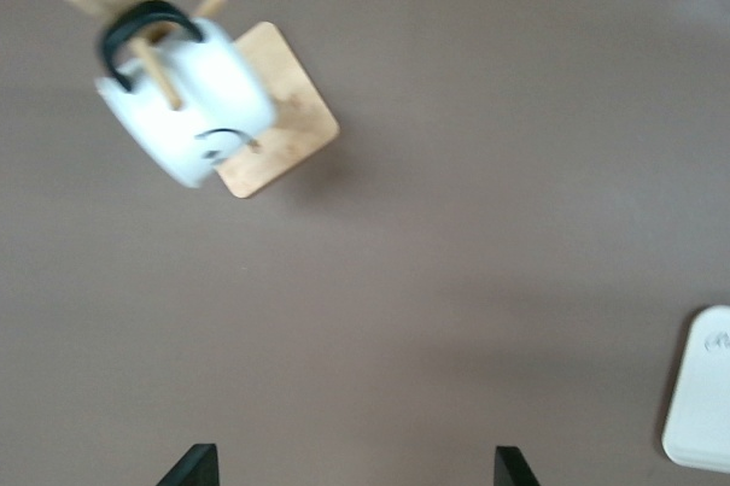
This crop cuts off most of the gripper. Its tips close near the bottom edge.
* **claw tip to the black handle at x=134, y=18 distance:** 29.4 centimeters
